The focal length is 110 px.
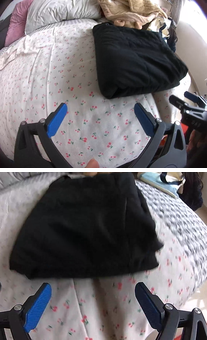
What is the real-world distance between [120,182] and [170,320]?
0.805 feet

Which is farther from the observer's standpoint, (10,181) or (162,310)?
(10,181)

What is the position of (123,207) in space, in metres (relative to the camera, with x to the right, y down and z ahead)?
(0.032, -0.075, 0.164)

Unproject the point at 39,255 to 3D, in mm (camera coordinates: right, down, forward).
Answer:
(-109, 0, 173)

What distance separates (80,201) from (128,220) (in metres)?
0.117

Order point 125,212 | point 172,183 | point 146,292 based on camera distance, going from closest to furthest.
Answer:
1. point 146,292
2. point 125,212
3. point 172,183

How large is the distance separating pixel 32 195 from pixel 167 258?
0.563 m

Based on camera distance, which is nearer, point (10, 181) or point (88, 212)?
point (88, 212)

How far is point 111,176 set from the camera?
8.56 inches

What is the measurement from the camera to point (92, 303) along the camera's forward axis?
7.69 inches

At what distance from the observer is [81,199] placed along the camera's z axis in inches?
8.35

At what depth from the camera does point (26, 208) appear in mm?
345

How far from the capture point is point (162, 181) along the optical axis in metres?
0.421

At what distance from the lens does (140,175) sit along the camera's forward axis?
43.4 centimetres

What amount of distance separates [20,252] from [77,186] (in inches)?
8.20

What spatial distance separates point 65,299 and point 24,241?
0.437ft

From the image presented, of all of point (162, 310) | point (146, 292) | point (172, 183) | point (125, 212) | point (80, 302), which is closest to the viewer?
point (162, 310)

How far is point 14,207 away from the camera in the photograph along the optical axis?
34.9cm

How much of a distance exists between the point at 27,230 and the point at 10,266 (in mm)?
90

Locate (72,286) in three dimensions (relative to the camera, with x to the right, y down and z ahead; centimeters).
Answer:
(-6.0, 6.0, 21.0)

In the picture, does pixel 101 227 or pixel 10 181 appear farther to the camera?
pixel 10 181

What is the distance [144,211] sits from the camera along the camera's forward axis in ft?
0.530

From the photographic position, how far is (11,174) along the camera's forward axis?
0.414 metres
